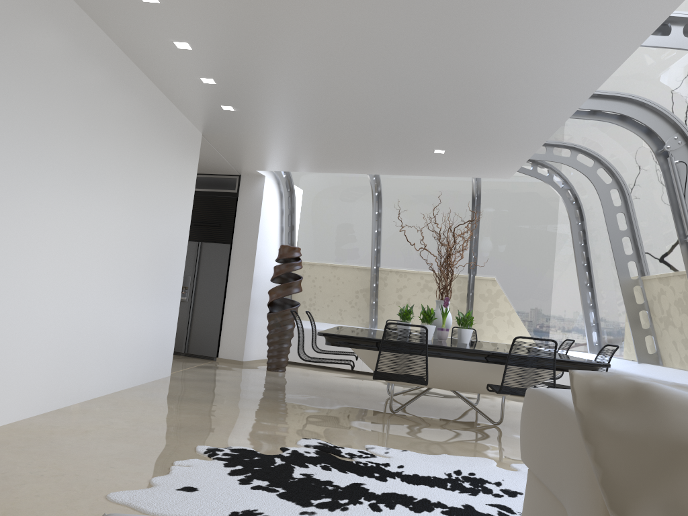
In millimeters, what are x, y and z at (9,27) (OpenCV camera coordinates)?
(-1966, -1354, 3497)

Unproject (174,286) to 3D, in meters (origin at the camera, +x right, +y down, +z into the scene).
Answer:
(-1.93, 0.32, 6.77)

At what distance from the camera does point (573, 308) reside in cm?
894

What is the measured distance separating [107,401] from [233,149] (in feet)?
12.7

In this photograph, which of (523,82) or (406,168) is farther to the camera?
(406,168)

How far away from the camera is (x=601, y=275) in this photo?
8.37 metres

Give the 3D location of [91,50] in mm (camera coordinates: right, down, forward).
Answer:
(-1885, -1549, 4440)

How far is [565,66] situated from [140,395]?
4.51m

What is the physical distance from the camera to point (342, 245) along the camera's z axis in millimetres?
9920

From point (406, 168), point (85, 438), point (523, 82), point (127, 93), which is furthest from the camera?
point (406, 168)

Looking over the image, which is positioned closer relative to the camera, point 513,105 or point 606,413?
point 606,413

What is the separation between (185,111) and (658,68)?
179 inches

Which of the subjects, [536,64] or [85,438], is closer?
[85,438]

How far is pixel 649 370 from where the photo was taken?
6.41 meters

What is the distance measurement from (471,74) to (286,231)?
18.7 feet

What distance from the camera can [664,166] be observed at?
5623mm

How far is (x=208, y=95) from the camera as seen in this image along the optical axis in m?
5.81

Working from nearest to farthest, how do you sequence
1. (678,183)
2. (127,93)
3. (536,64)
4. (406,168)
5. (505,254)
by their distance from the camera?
(536,64)
(127,93)
(678,183)
(406,168)
(505,254)

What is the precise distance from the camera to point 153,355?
634 cm

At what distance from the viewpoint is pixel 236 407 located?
536 cm

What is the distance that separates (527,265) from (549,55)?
5254 mm

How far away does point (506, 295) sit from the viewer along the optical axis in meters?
9.21

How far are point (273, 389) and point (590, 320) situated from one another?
4884mm
